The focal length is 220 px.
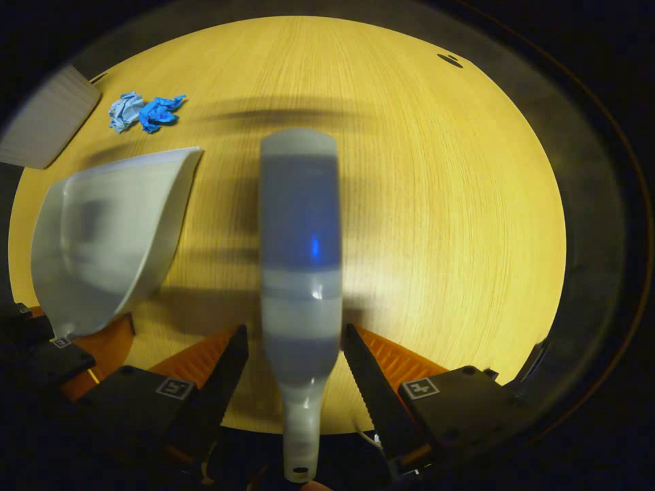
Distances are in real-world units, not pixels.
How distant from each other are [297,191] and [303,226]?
1.9 centimetres

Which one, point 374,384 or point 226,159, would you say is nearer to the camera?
point 374,384

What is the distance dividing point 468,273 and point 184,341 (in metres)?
0.227

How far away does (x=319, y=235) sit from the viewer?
103 mm

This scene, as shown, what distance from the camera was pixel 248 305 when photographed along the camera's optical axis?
12.8 centimetres

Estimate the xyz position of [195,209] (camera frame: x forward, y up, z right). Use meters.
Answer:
(0.125, 0.029, -0.087)

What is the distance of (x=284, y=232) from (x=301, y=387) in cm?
10.2

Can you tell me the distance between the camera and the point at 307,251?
0.331ft

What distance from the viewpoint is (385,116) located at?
147 mm

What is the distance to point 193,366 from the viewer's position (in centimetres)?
7.4

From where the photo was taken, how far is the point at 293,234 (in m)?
0.100

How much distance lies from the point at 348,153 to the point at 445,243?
10.2 centimetres

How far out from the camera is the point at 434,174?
15.0 centimetres

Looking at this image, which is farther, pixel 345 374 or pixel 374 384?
pixel 345 374

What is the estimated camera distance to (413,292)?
143mm

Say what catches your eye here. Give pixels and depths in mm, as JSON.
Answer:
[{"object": "broom", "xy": [300, 258], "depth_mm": 100}]

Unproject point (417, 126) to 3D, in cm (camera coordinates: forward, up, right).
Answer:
(15.1, 11.5, 8.3)
